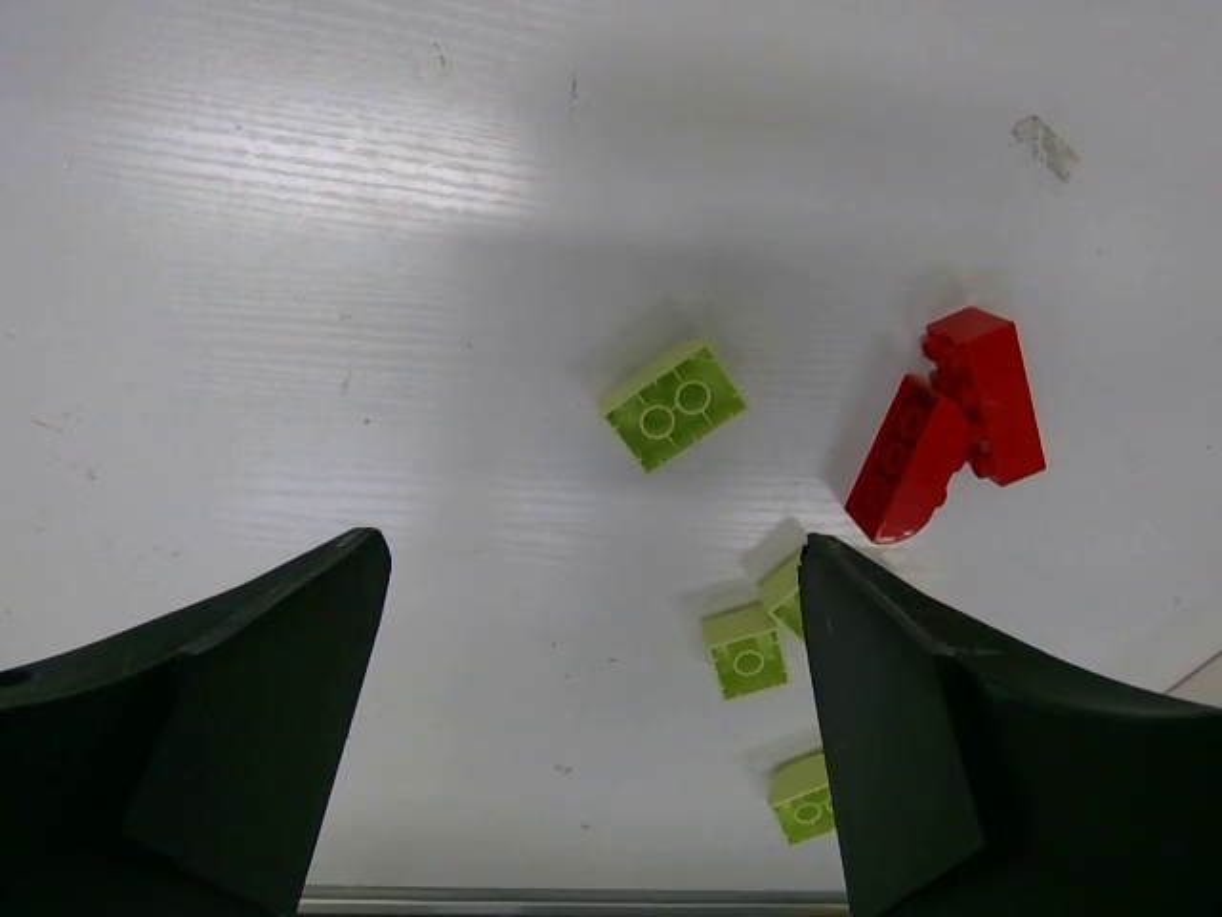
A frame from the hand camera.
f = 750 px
1. Which direction of camera yaw, right or left, would bring the lime brick at x=799, y=797 closer to the middle of the image?
Right
2. Viewed upside down, would the green brick at x=676, y=400 look higher in the photo than the lime brick at x=799, y=797?
No
